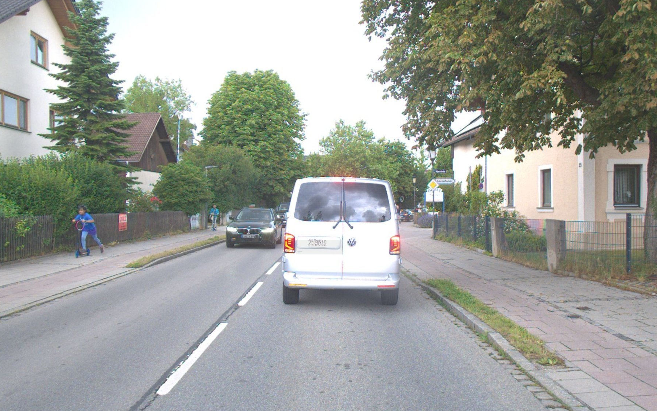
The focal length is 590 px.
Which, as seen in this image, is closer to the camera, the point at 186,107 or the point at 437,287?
the point at 437,287

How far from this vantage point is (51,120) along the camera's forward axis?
26975 millimetres

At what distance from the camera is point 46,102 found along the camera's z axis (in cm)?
2594

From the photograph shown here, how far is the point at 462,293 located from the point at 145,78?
168ft

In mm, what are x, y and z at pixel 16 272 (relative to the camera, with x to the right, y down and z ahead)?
(-6863, 1416, 13083)

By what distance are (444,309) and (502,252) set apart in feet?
29.1

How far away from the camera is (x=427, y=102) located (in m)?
12.2

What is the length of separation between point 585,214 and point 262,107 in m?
41.9

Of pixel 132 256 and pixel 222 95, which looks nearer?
pixel 132 256

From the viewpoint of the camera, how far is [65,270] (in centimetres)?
1398

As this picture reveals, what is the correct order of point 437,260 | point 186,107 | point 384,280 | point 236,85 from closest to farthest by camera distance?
point 384,280 < point 437,260 < point 186,107 < point 236,85

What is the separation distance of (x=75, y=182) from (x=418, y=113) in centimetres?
1385

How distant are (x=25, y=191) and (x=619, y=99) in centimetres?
1535

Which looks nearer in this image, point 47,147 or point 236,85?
point 47,147

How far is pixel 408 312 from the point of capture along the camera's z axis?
28.6 ft

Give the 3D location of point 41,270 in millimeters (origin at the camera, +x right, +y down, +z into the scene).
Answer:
(-6622, 1426, 13729)

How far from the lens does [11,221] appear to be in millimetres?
14593

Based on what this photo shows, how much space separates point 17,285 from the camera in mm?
11326

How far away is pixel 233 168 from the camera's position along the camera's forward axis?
43.8 meters

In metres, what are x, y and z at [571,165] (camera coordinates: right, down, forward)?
(8.30, -1.30, 20.12)

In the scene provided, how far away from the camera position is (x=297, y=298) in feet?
29.3

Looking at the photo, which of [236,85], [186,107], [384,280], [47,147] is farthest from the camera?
[236,85]

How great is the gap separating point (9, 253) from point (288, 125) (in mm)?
47062
